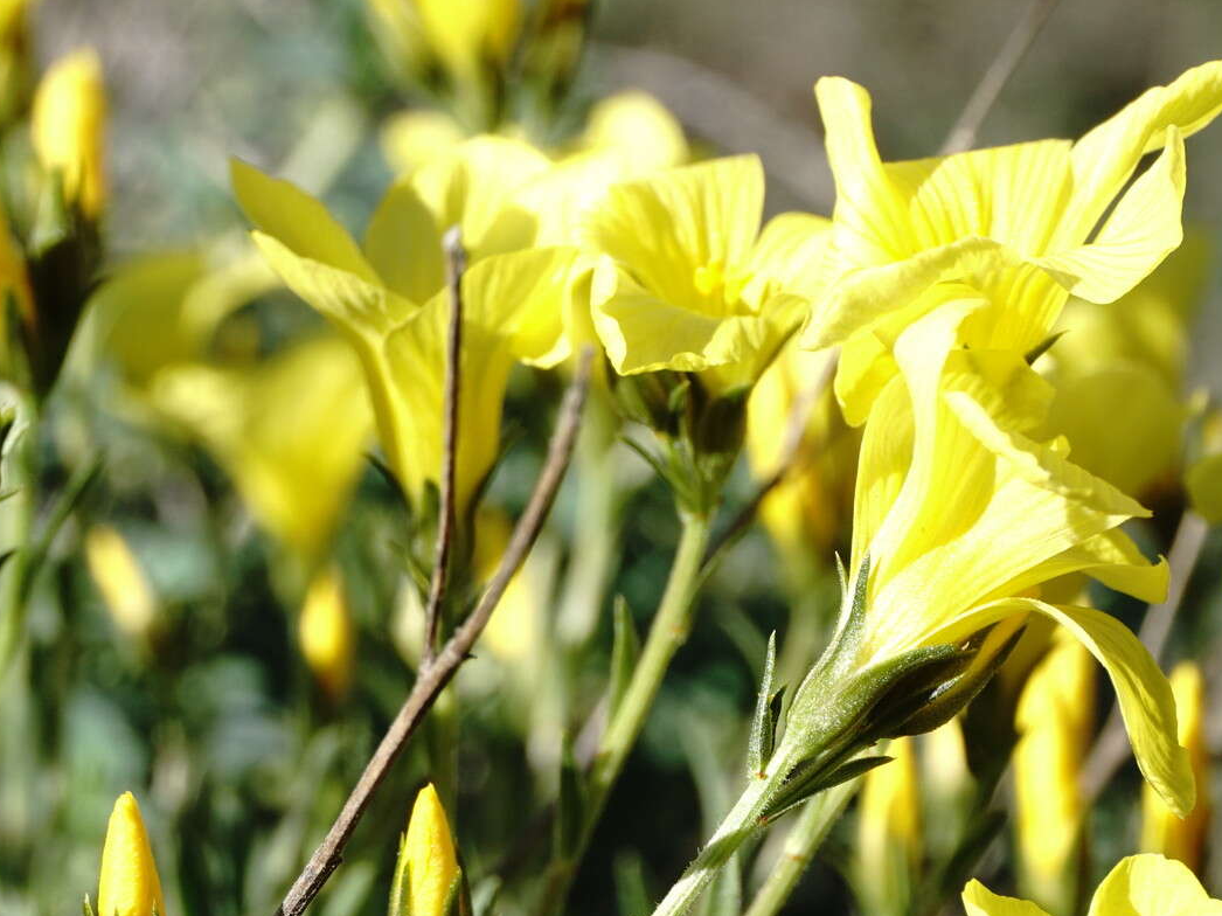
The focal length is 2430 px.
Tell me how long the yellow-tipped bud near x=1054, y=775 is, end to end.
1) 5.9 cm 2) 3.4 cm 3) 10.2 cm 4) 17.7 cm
2
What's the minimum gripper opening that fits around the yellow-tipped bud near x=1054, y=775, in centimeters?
0.8 cm.
